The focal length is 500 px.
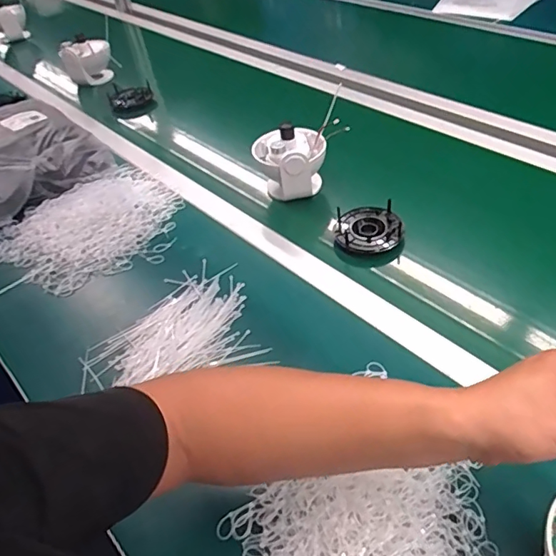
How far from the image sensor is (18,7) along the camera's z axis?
1.499 meters

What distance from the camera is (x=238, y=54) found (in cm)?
133.1

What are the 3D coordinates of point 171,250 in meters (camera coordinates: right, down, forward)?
(-0.156, -0.041, 0.752)

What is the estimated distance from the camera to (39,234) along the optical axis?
800 mm

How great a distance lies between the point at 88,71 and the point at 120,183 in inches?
20.83

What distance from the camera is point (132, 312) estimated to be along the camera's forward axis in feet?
2.228

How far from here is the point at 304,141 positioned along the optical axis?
0.809 m

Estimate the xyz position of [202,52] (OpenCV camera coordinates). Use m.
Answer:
(-0.210, -0.635, 1.396)

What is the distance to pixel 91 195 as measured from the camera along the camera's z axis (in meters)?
0.844

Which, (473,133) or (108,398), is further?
(473,133)

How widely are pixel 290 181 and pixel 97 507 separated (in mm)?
545

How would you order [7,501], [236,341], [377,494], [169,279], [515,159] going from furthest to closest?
[515,159], [169,279], [236,341], [377,494], [7,501]

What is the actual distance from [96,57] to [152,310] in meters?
0.836

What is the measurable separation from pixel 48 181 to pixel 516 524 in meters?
0.833

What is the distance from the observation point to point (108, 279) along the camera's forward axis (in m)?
0.733

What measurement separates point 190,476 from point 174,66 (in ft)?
4.238

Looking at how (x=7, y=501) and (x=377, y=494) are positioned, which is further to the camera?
(x=377, y=494)

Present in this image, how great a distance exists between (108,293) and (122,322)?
6.0 cm

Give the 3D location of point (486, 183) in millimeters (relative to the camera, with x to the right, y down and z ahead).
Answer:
(407, -184, 934)

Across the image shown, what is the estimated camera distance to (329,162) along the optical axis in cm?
81.7

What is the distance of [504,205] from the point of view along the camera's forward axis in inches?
37.57

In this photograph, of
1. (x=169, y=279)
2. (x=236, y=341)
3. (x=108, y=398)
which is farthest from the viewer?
(x=169, y=279)

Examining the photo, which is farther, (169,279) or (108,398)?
(169,279)
